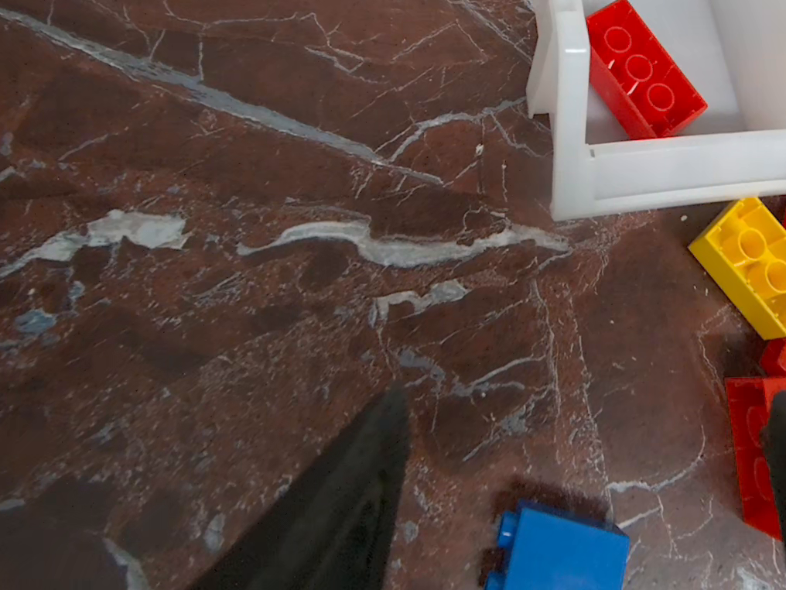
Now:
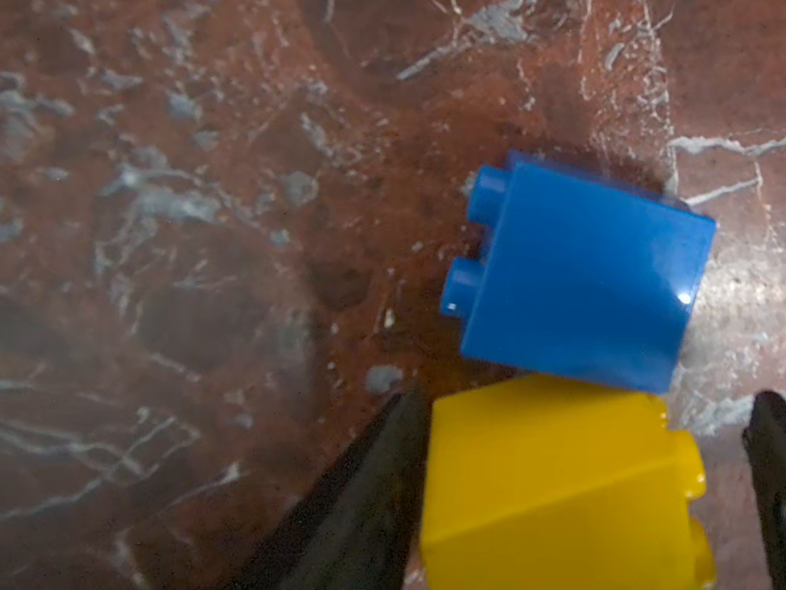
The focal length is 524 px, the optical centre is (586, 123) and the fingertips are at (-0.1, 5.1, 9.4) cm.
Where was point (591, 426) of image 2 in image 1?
out of view
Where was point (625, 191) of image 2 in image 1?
[582, 522]
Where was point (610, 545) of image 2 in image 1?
out of view
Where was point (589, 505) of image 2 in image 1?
out of view
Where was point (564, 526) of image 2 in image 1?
out of view
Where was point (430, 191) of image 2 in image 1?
[476, 528]
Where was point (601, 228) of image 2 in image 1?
[569, 548]
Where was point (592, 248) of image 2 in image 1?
[563, 560]
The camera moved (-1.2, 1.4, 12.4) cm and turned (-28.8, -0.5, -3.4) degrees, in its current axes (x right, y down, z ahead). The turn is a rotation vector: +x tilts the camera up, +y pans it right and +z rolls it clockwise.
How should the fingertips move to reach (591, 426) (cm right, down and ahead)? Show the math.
In image 1: out of view, so can't triangulate
Estimated depth: about 8.7 cm
Right of the camera: about 0.1 cm
Down from the camera: about 4.7 cm
From the fingertips = (right, down, depth) - fingertips = (0.1, 4.7, 8.7) - (-0.1, 5.1, 9.4) = (0.2, -0.4, -0.7) cm
Between the fingers? yes
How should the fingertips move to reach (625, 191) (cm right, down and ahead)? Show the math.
In image 1: (582, 522)
Lens distortion: small
Corrected for the turn = (582, 522) rotated by (28.8, 0.5, 3.4) degrees = (575, 201)
Shift in x = 575 - 625 = -50 px
Pixels from centre = 575 - 586 = -11 px
Depth = (focal length * move right - pixels from centre * move ahead) / shift = (524 * (-1.2) - (-11) * 12.4) / (-50) = (-628.8 - (-136.4)) / (-50) = -492.4 / (-50) = 9.8 cm
Right of the camera = (x - centre x) * depth / focal length = (625 - 586) * 9.8 / 524 = 0.7 cm
Down from the camera = (y - centre y) * depth / focal length = (191 - 123) * 9.8 / 524 = 1.3 cm
From the fingertips = (right, down, depth) - fingertips = (0.7, 1.3, 9.8) - (-0.1, 5.1, 9.4) = (0.8, -3.8, 0.4) cm
Between the fingers? no
